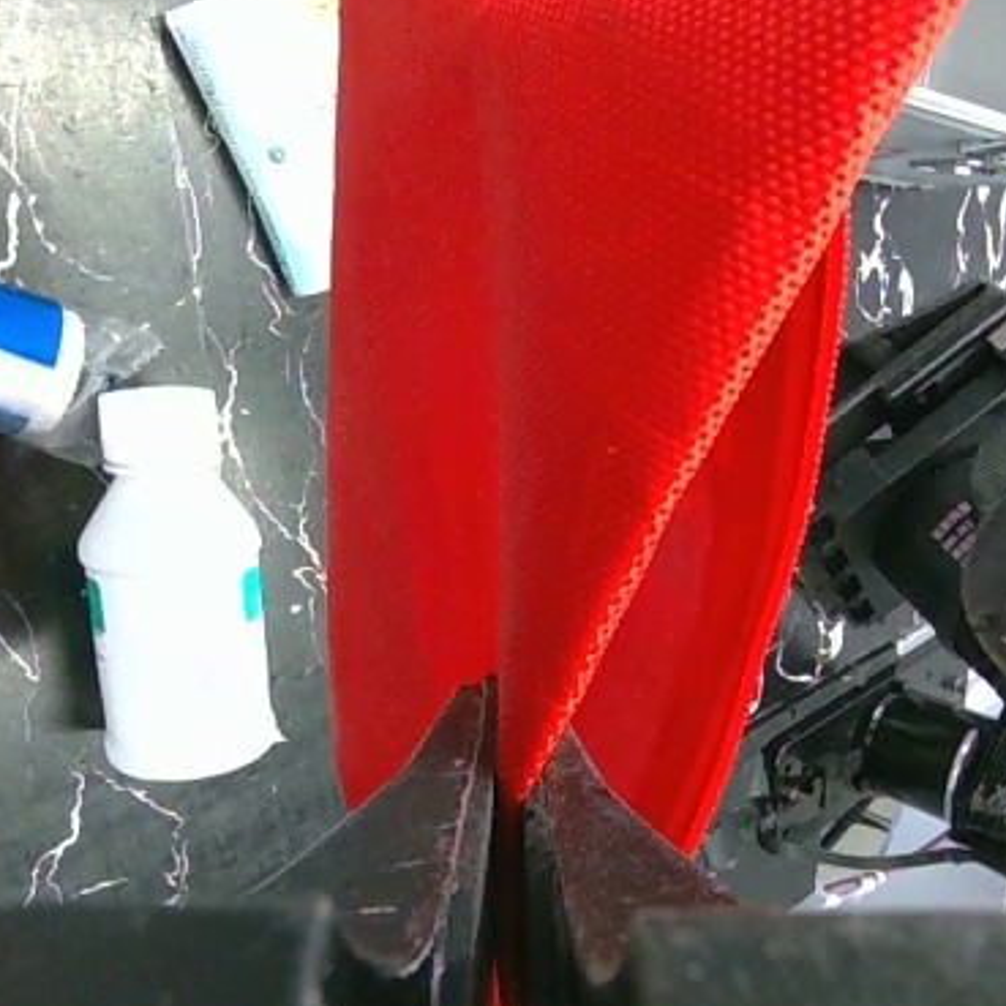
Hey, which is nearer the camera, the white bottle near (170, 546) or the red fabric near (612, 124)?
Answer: red fabric
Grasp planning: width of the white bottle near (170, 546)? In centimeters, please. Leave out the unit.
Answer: 4.2
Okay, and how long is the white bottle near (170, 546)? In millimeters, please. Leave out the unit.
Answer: 101
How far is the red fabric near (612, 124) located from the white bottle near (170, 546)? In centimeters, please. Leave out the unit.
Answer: 20.1
